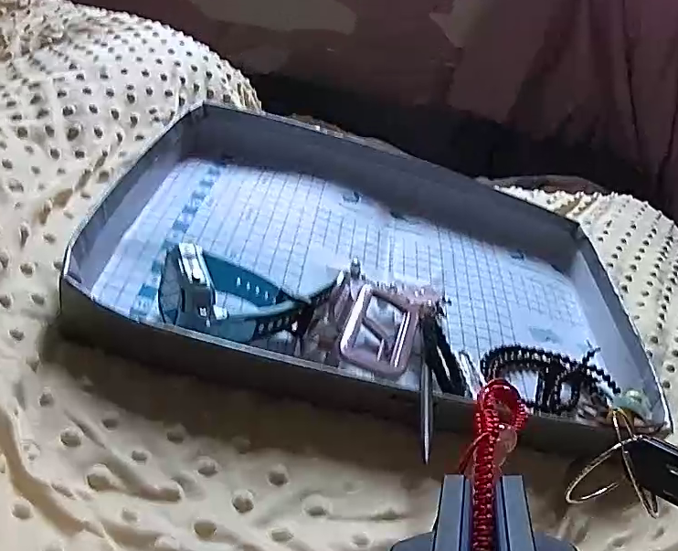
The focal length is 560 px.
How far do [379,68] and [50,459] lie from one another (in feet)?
3.56

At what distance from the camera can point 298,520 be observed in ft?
0.69

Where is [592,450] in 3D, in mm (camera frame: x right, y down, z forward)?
(140, 98, 282)

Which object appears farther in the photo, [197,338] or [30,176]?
[30,176]

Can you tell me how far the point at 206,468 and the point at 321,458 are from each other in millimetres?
52

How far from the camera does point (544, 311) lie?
398mm

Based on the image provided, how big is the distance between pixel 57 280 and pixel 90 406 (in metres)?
0.09

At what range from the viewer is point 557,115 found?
1.14 m

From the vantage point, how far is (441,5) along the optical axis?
3.537ft

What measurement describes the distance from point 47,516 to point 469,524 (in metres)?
0.16

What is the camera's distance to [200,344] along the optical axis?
0.815 feet

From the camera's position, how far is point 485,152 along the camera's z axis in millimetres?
1137

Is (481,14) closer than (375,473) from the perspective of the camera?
No

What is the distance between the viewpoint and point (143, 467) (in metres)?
0.21

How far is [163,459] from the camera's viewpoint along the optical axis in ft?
0.72

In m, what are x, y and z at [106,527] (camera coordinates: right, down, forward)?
(-0.091, 0.087, 0.181)

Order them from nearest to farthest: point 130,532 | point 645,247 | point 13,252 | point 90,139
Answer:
point 130,532, point 13,252, point 90,139, point 645,247

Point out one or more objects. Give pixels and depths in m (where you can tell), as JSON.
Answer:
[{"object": "pinkish buckle strap", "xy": [377, 334], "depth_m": 0.283}, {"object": "red cord bracelet", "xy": [493, 436]}]
